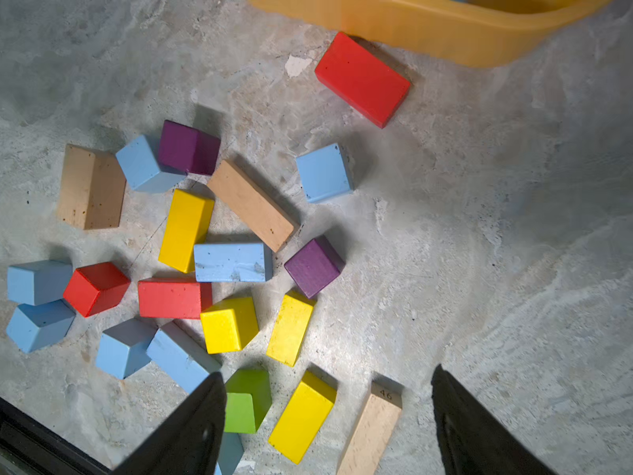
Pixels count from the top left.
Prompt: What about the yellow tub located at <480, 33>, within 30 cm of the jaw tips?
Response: Yes.

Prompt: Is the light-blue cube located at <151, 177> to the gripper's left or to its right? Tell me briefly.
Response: Left for the light-blue cube located at <151, 177>.

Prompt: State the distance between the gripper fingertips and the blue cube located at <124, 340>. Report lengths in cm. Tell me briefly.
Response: I'd put it at 21.0 cm.

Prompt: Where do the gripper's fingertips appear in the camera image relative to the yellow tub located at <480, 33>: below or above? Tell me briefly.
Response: In the camera image, the gripper's fingertips are below the yellow tub located at <480, 33>.

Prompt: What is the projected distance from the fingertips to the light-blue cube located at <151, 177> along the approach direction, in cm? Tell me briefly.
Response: About 13.5 cm, forward only.

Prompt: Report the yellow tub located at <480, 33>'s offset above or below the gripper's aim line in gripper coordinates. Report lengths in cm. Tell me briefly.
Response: You'd move 11.2 cm up.

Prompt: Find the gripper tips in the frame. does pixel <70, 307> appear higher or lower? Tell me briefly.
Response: In the frame, pixel <70, 307> appears higher than the gripper tips.

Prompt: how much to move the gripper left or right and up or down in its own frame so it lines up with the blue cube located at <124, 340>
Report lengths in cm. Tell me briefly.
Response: Shift 16.6 cm left and 8.4 cm down.

